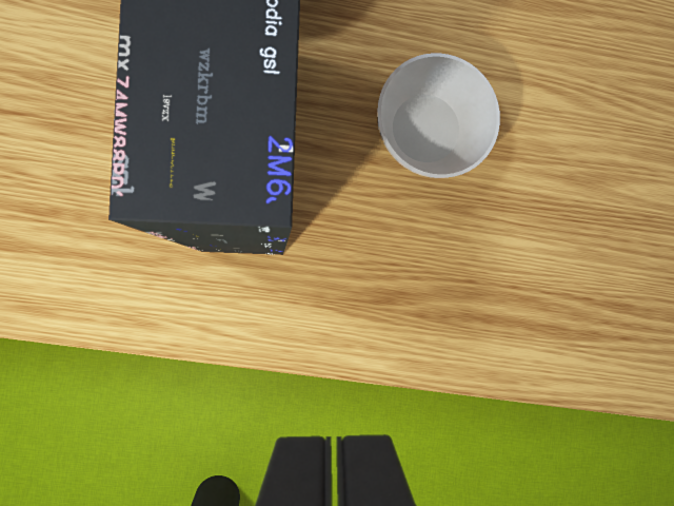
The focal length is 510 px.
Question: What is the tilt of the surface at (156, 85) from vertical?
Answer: roughly 90 degrees

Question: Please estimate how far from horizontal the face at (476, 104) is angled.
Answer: roughly 63 degrees

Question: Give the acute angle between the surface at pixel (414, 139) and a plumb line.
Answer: roughly 90 degrees

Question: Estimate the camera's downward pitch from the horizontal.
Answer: roughly 83 degrees

